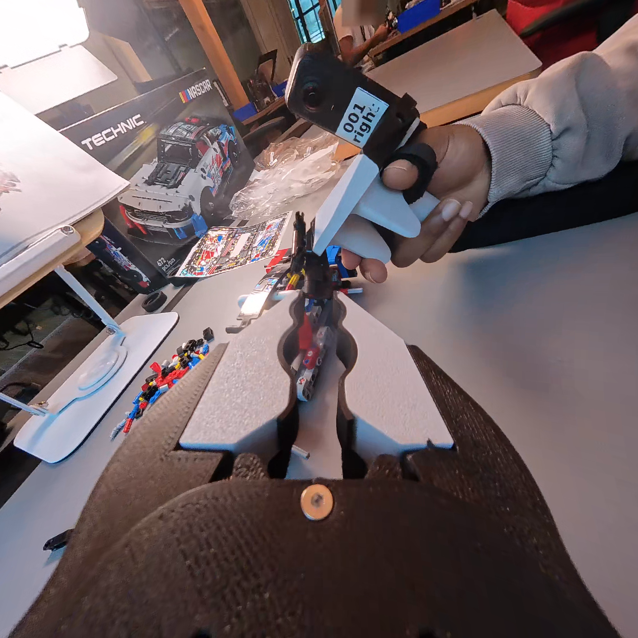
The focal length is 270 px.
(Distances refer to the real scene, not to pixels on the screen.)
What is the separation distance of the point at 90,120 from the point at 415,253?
548 mm

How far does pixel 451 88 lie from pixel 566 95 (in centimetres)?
46.4

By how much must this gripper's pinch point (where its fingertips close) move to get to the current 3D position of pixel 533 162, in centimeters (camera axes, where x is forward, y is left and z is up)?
(6.8, -17.7, 11.4)

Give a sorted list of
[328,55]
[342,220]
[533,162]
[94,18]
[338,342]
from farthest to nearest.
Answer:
[94,18], [533,162], [328,55], [342,220], [338,342]

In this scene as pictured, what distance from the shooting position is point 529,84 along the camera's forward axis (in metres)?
0.221

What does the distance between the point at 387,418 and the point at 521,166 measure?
26.0 centimetres

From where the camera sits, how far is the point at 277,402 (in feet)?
0.243

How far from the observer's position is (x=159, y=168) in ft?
1.648

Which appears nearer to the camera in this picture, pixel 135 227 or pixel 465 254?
pixel 465 254

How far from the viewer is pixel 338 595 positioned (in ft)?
0.131

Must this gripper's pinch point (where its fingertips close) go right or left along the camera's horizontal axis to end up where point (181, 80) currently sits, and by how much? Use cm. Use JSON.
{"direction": "left", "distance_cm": 27.1}

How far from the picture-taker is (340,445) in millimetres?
179

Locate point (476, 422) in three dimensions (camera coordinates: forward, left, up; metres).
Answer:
(0.069, -0.041, -0.027)

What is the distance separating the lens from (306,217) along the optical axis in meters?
0.490

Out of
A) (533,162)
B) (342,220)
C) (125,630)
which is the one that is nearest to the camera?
(125,630)

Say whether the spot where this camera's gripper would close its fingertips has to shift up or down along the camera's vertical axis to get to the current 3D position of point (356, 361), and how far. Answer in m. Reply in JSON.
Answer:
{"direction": "down", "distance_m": 0.028}

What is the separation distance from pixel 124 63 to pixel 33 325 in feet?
11.418

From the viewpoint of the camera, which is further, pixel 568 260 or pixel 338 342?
pixel 568 260

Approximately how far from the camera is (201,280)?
0.486 meters

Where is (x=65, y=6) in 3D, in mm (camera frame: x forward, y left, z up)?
(426, 404, 497)

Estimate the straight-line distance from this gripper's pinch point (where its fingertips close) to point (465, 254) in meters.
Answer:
0.191

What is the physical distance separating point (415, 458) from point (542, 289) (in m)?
0.216

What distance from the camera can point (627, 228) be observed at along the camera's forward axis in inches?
8.37

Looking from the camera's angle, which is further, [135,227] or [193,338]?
[135,227]

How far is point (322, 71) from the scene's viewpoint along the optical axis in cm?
20.0

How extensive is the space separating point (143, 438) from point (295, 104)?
0.846ft

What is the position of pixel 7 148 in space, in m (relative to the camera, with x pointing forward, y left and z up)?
(0.323, 0.376, 0.206)
